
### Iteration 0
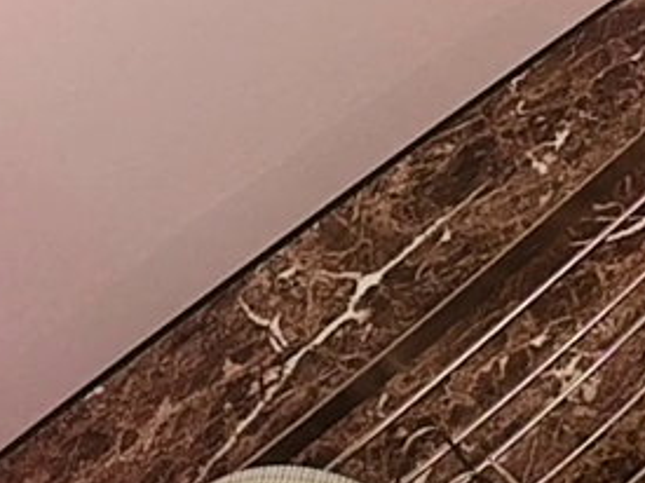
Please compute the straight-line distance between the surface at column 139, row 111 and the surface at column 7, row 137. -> Approx. 0.090 meters.

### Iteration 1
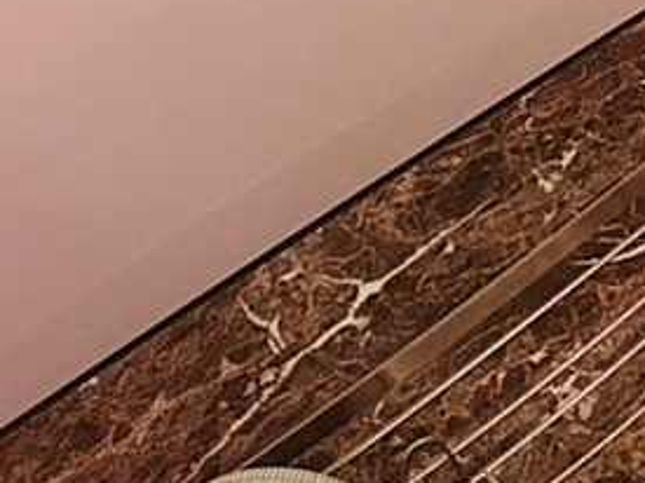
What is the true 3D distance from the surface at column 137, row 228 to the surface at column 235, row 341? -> Approx. 0.110 meters.
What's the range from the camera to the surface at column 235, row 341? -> Approx. 0.532 meters.
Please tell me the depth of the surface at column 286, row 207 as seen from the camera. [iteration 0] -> Approx. 0.600 meters.
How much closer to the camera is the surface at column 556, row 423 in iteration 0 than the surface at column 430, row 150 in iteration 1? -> 0.242 meters.

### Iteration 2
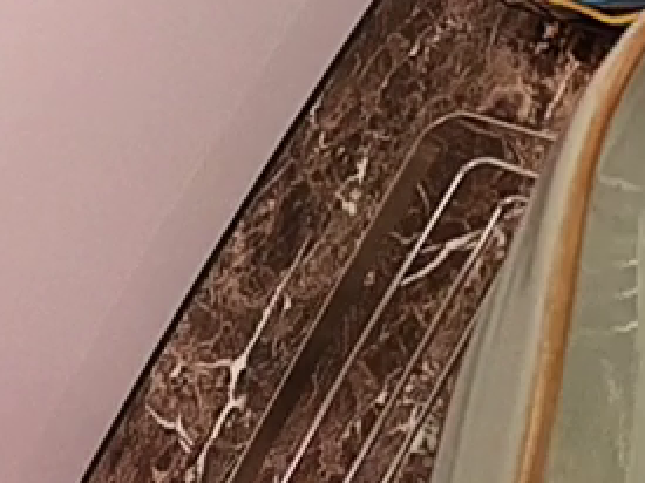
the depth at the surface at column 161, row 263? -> Approx. 0.625 meters.
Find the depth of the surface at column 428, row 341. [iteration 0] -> Approx. 0.453 meters.
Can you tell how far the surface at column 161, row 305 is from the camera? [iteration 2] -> Approx. 0.639 meters.
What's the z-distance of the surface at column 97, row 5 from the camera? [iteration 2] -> Approx. 0.523 meters.
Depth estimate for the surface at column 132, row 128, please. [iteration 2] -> Approx. 0.572 meters.
